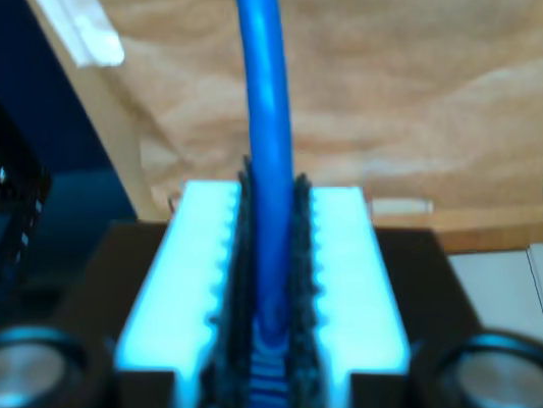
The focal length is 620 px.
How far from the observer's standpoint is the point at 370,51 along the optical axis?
1.633 feet

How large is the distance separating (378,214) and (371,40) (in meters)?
0.200

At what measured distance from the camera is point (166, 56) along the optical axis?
0.526 metres

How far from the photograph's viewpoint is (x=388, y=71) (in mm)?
508

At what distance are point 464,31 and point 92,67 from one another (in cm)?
31.2

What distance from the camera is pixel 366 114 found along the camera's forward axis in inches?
21.19

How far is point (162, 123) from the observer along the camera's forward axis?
56.6 centimetres

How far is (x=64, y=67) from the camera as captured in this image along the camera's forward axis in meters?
0.554

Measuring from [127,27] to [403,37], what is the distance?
0.731ft

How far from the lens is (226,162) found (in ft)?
1.925

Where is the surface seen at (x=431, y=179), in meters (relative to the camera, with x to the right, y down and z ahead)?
(0.147, -0.023, 0.569)

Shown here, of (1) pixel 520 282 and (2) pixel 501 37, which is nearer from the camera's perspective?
(2) pixel 501 37

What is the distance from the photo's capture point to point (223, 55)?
521 millimetres

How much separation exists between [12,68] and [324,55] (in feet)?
0.992

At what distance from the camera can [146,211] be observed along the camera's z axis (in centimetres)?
64.8

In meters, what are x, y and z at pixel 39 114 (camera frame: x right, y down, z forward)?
(-0.235, -0.090, 0.639)

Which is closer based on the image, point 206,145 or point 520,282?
point 206,145

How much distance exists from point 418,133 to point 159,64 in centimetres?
23.1

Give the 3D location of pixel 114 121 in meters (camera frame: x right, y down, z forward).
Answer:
(-0.147, -0.077, 0.587)

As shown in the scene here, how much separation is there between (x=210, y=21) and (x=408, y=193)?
24.2cm

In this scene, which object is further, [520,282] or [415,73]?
[520,282]
